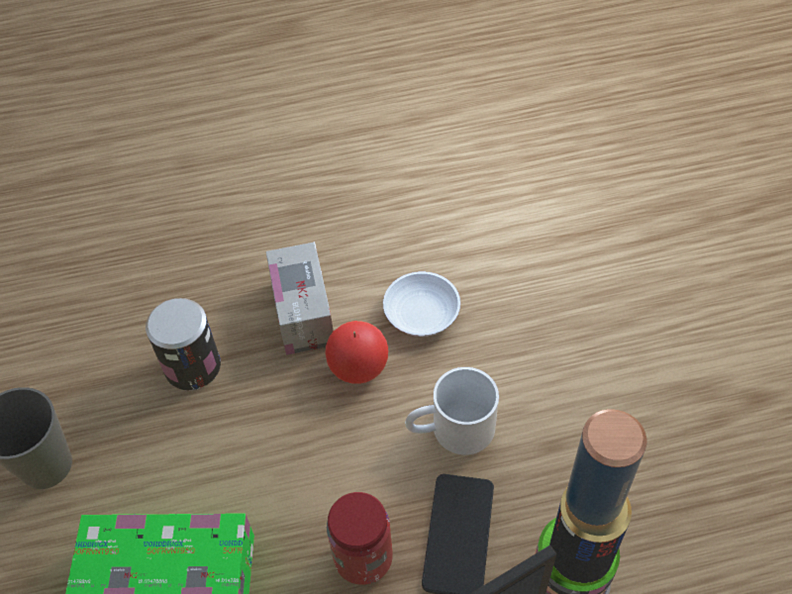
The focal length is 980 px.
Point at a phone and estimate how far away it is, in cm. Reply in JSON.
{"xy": [457, 535], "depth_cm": 113.6}
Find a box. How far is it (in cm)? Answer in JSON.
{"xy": [300, 298], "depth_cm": 125.8}
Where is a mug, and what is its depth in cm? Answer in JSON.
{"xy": [460, 404], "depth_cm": 123.9}
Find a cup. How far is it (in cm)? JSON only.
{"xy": [26, 431], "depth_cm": 119.9}
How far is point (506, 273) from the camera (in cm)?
135.9
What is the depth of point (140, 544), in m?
1.080
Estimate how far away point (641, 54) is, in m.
1.604
